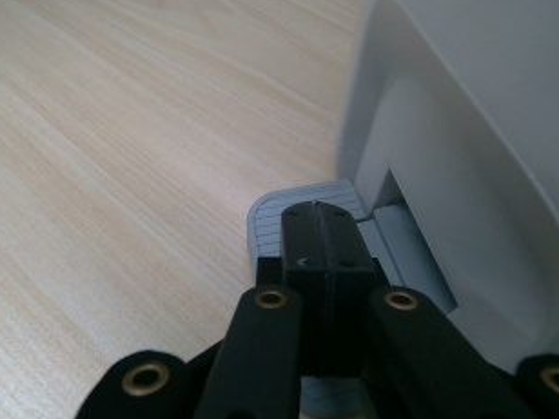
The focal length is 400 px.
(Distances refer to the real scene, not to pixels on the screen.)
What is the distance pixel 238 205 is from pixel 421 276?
67 mm

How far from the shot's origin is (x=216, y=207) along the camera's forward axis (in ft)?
0.446

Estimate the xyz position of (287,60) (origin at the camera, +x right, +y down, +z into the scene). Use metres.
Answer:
(0.004, -0.071, 0.188)

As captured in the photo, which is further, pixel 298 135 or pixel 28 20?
pixel 28 20

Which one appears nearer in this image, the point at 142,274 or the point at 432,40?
the point at 432,40

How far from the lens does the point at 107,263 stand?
12.0 cm

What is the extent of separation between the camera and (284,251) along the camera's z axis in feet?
0.260

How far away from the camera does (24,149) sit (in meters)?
0.143

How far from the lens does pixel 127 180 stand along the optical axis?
0.139 meters

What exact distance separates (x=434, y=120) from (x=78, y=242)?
0.355 feet

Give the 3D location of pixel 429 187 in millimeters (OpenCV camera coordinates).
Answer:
(33, -5, 88)

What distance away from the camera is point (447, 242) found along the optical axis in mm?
85

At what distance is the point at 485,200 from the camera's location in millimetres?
66

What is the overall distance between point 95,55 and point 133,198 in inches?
3.43

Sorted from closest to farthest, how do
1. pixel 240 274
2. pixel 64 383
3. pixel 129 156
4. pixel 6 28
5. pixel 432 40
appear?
1. pixel 432 40
2. pixel 64 383
3. pixel 240 274
4. pixel 129 156
5. pixel 6 28

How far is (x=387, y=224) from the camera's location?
0.111 meters

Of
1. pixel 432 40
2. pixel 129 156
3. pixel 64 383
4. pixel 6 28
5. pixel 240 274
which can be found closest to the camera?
pixel 432 40

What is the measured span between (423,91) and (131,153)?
10.9 cm

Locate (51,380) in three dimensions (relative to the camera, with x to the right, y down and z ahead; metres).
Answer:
(-0.059, 0.044, 0.101)

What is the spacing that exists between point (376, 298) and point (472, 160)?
28 mm

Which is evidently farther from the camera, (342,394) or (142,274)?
(142,274)

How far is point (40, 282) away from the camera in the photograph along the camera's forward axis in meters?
0.115
